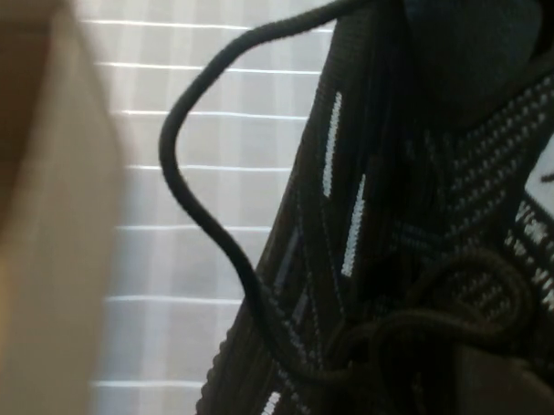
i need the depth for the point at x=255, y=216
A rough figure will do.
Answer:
35 centimetres
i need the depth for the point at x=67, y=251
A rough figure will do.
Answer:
24 centimetres
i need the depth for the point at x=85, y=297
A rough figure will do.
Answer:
27 centimetres
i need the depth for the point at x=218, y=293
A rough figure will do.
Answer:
32 centimetres
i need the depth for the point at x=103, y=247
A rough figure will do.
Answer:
30 centimetres
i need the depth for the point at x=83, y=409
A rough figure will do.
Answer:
26 centimetres
